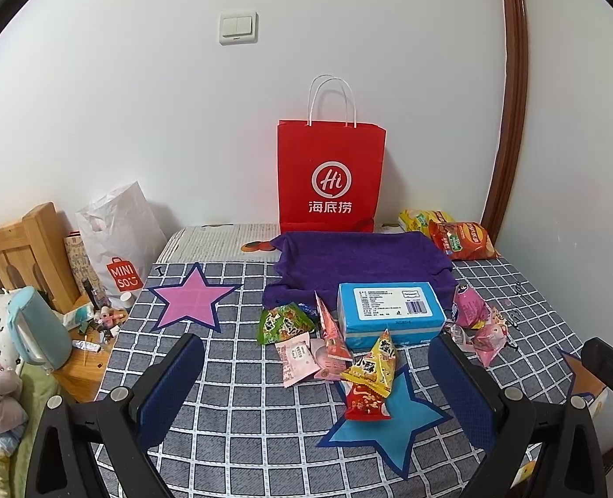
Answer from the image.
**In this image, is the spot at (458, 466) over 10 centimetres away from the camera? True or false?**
True.

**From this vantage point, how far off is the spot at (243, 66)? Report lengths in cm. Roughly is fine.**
51 centimetres.

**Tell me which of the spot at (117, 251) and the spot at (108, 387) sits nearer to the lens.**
The spot at (108, 387).

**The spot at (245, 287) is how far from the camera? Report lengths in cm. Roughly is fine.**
49 centimetres.

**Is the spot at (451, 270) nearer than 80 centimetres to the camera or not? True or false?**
True.

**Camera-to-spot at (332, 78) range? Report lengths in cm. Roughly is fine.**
55 centimetres.

